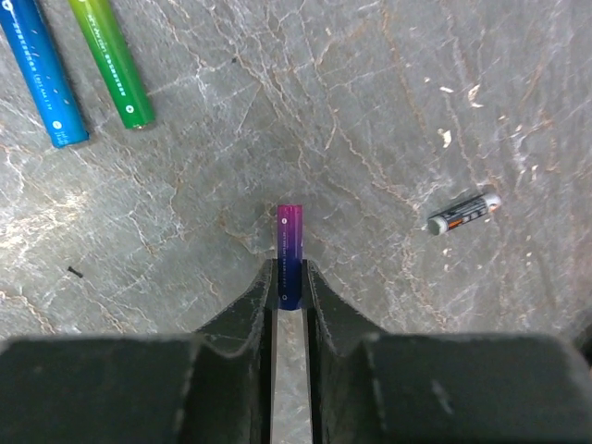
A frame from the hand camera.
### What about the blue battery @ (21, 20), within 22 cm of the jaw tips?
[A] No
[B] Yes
[B] Yes

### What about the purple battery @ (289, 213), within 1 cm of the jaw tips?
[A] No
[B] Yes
[A] No

